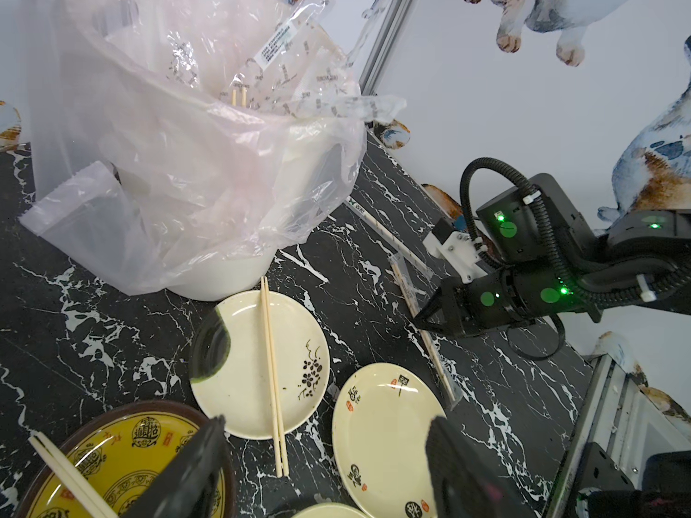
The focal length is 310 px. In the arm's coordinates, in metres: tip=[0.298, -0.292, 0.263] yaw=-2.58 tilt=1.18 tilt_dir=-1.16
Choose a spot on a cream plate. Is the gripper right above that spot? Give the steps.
Cream plate: pixel (386, 407)
Going straight down, the gripper lands at: (228, 496)
Gap right in the picture: about 0.164 m
Gap up in the picture: about 0.084 m
Picture right, in the arm's axes = (cos(yaw), sin(yaw)) = (cos(-2.58), sin(-2.58)) = (-0.846, -0.533)
Picture up, in the arm's axes = (-sin(yaw), cos(yaw)) = (0.533, -0.846)
Move = gap right * picture right + gap up * picture up = 0.164 * (-0.846, -0.533) + 0.084 * (0.533, -0.846) = (-0.094, -0.158) m
New position = tip + move = (0.298, -0.292) + (-0.094, -0.158) = (0.204, -0.450) m
Length of the move = sqrt((-0.094)^2 + (-0.158)^2) = 0.184 m
Lined up (within 0.02 m)? 0.184 >= 0.02, so no
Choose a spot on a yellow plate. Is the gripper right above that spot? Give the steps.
Yellow plate: pixel (120, 449)
Going straight down, the gripper lands at: (228, 496)
Gap right in the picture: about -0.095 m
Gap up in the picture: about 0.028 m
Picture right, in the arm's axes = (cos(yaw), sin(yaw)) = (cos(-2.58), sin(-2.58)) = (-0.846, -0.533)
Picture up, in the arm's axes = (-sin(yaw), cos(yaw)) = (0.533, -0.846)
Move = gap right * picture right + gap up * picture up = -0.095 * (-0.846, -0.533) + 0.028 * (0.533, -0.846) = (0.095, 0.027) m
New position = tip + move = (0.298, -0.292) + (0.095, 0.027) = (0.393, -0.265) m
Length of the move = sqrt(0.095^2 + 0.027^2) = 0.099 m
Lined up (within 0.02 m)? 0.099 >= 0.02, so no
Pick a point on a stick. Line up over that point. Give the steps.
Stick: pixel (266, 316)
Going straight down, the gripper lands at: (228, 496)
Gap right in the picture: about 0.006 m
Gap up in the picture: about 0.154 m
Picture right, in the arm's axes = (cos(yaw), sin(yaw)) = (cos(-2.58), sin(-2.58)) = (-0.846, -0.533)
Picture up, in the arm's axes = (-sin(yaw), cos(yaw)) = (0.533, -0.846)
Move = gap right * picture right + gap up * picture up = 0.006 * (-0.846, -0.533) + 0.154 * (0.533, -0.846) = (0.077, -0.133) m
New position = tip + move = (0.298, -0.292) + (0.077, -0.133) = (0.375, -0.425) m
Length of the move = sqrt(0.077^2 + (-0.133)^2) = 0.154 m
Lined up before moving (within 0.02 m)? 0.154 >= 0.02, so no
